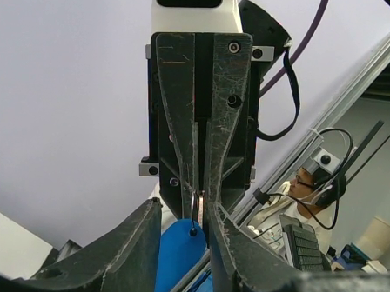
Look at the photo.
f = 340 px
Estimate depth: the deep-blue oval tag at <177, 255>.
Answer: About 144 mm
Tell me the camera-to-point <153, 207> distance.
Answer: About 131 mm
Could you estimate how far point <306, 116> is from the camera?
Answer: About 824 mm
